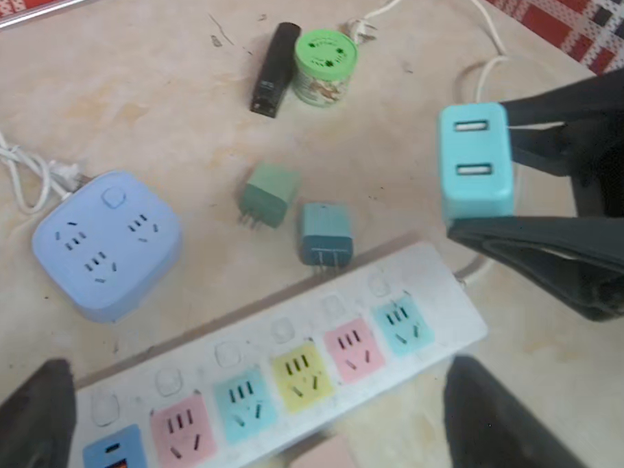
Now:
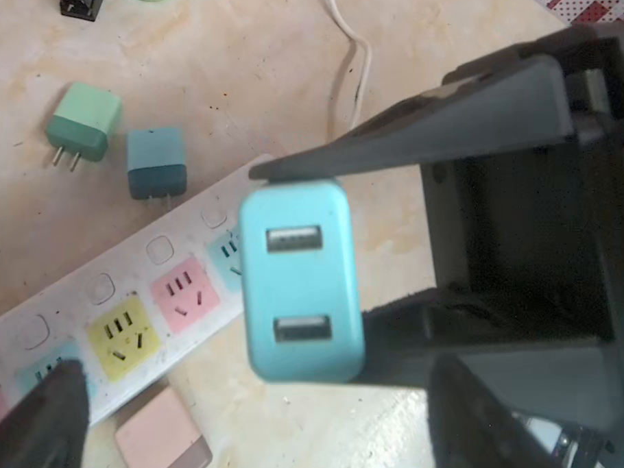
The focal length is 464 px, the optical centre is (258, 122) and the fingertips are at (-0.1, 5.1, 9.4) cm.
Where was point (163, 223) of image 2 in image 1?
[334, 285]
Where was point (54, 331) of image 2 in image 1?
[244, 358]
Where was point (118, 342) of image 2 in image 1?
[296, 380]
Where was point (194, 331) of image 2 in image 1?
[362, 385]
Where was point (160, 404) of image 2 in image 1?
[331, 448]
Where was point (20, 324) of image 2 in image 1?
[218, 346]
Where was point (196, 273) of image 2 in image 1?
[364, 334]
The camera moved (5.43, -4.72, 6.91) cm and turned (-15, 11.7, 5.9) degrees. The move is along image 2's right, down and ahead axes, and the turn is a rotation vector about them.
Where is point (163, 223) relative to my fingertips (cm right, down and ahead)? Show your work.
Same point in image 1: (334, 285)
Lens distortion: small
With the camera's turn undone = (334, 285) rotated by (15, -11.7, -5.9) degrees = (246, 153)
Disparity in x = 246 - 163 = 83 px
Pixels from centre = 246 - 258 = -12 px
Depth = (focal length * move right - pixels from centre * move ahead) / disparity = (464 * 5.43 - (-12) * 6.91) / 83 = (2519.52 - (-82.92)) / 83 = 2602.44 / 83 = 31.4 cm
Right of the camera ~ -6.4 cm
Down from the camera ~ 6.3 cm
From the fingertips = (right, down, depth) - fingertips = (-6.4, 6.3, 31.4) - (-0.1, 5.1, 9.4) = (-6.3, 1.2, 22.0) cm
If I closed now, would that point be between the fingertips? no
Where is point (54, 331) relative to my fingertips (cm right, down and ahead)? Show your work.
Same point in image 1: (244, 358)
Lens distortion: small
With the camera's turn undone = (244, 358) rotated by (15, -11.7, -5.9) degrees = (170, 228)
Disparity in x = 170 - 54 = 116 px
Pixels from centre = 170 - 258 = -88 px
Depth = (focal length * move right - pixels from centre * move ahead) / disparity = (464 * 5.43 - (-88) * 6.91) / 116 = (2519.52 - (-608.08)) / 116 = 3127.6 / 116 = 27.0 cm
Right of the camera ~ -11.9 cm
Down from the camera ~ 11.4 cm
From the fingertips = (right, down, depth) - fingertips = (-11.9, 11.4, 27.0) - (-0.1, 5.1, 9.4) = (-11.8, 6.3, 17.6) cm
If I closed now, would that point be between the fingertips? no
